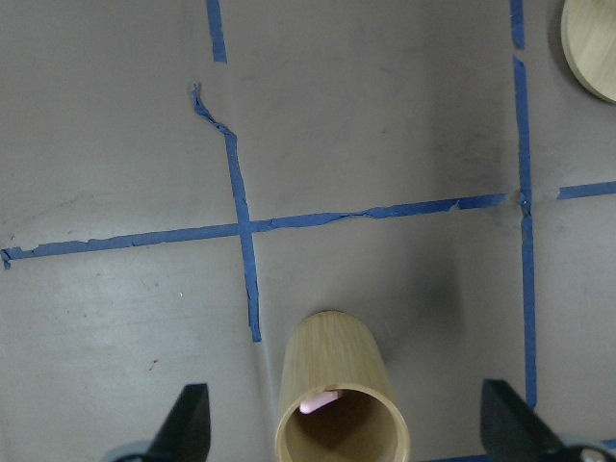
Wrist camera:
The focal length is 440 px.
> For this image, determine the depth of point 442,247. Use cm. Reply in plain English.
The range from the camera to point 442,247 is 37.7 centimetres.
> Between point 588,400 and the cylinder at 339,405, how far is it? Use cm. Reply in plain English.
As the crow flies, the cylinder at 339,405 to point 588,400 is 23.1 centimetres.
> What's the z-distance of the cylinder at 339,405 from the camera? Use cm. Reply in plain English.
In this image, the depth of the cylinder at 339,405 is roughly 36.7 centimetres.
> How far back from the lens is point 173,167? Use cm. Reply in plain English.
Point 173,167 is at a depth of 36.4 centimetres.
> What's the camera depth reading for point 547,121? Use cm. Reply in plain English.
Point 547,121 has a depth from the camera of 36.1 centimetres.
